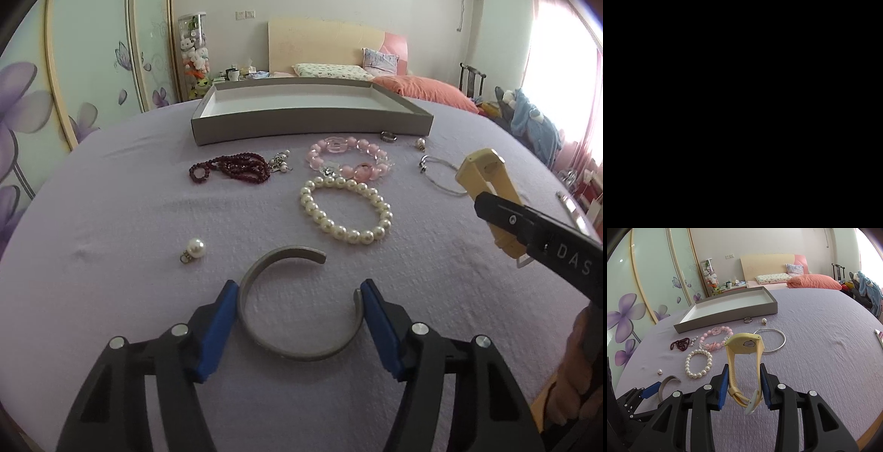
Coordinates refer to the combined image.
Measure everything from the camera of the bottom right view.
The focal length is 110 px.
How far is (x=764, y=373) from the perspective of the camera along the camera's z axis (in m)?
0.09

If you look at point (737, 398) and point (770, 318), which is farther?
point (770, 318)

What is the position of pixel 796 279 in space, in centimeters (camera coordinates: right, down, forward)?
(65.8, -75.5, 107.0)

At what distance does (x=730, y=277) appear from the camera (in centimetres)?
198.5

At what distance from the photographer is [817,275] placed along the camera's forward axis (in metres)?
0.98

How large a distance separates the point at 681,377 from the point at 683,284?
1591 mm

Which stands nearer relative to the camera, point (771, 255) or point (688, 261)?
point (688, 261)

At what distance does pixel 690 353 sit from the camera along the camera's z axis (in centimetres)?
21.6

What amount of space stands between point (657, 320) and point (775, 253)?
94.27 inches

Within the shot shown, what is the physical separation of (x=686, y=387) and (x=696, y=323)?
0.638 ft

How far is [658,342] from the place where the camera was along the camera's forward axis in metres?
0.31

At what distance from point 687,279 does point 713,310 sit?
1.55 metres

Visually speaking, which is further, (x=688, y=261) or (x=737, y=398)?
(x=688, y=261)

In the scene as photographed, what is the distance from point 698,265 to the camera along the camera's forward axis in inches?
66.77

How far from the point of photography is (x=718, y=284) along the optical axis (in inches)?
80.44

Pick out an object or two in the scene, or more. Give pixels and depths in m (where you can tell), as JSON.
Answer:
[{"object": "ring", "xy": [747, 320]}, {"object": "yellow watch", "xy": [745, 348], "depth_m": 0.132}, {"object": "small pearl earring", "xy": [763, 321], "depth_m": 0.251}, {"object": "thin silver bangle", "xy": [770, 340]}, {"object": "phone", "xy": [879, 337]}]

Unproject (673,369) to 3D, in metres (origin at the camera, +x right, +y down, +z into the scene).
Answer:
(-0.160, 0.066, 0.196)

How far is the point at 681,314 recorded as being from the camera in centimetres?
47.0
